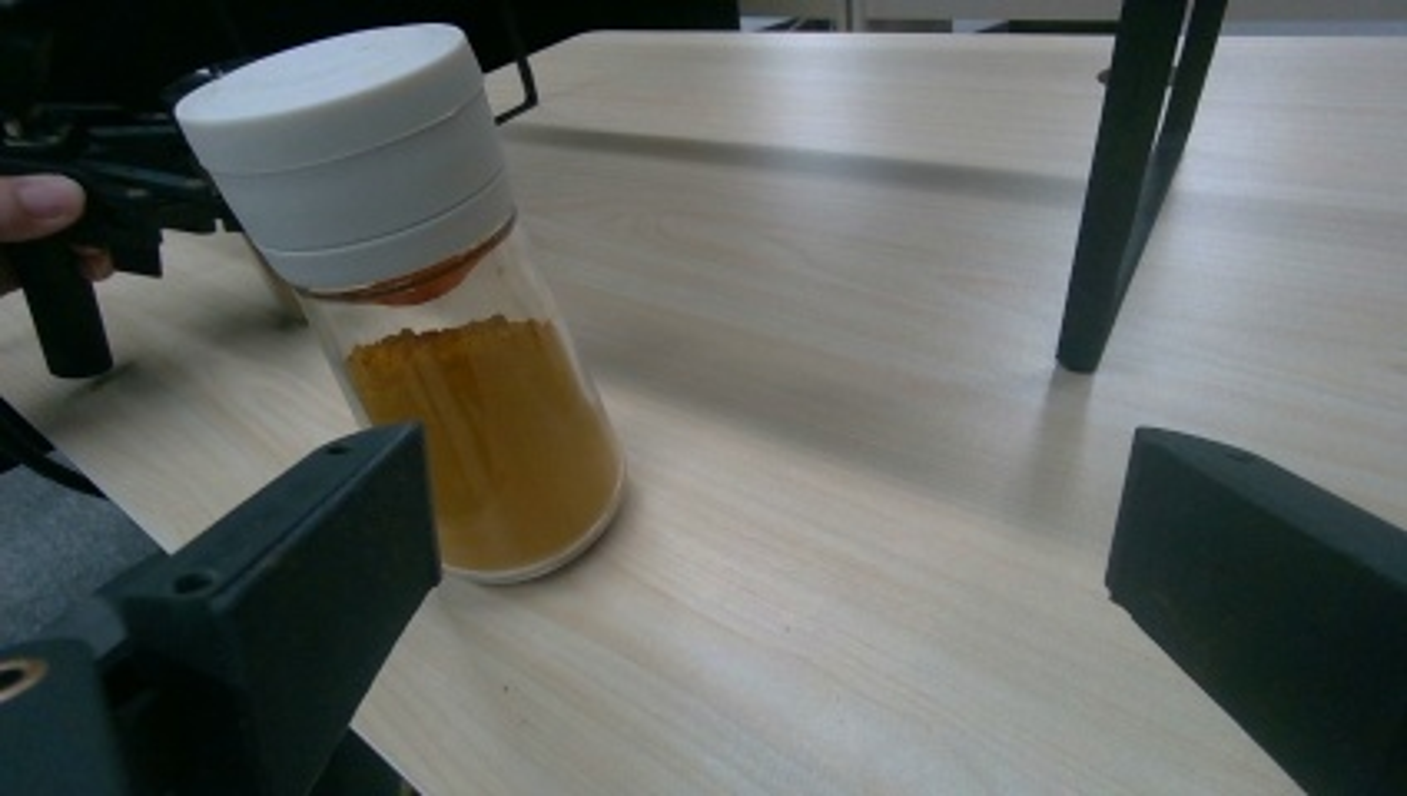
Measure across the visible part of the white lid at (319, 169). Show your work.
Actual size ≈ 4.5 cm
Edge pixels: (226, 201), (490, 113)
Size in pixels = √((490 − 226)² + (201 − 113)²) = 278 px
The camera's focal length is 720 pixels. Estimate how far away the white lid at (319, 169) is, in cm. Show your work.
Depth = focal length × actual size / size in pixels = 720 × 4.5 / 278 = 11.7 cm
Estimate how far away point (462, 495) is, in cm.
15.7
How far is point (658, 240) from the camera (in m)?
0.32
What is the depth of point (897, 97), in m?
0.41
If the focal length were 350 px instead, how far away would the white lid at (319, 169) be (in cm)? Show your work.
Depth = focal length × actual size / size in pixels = 350 × 4.5 / 278 = 5.7 cm
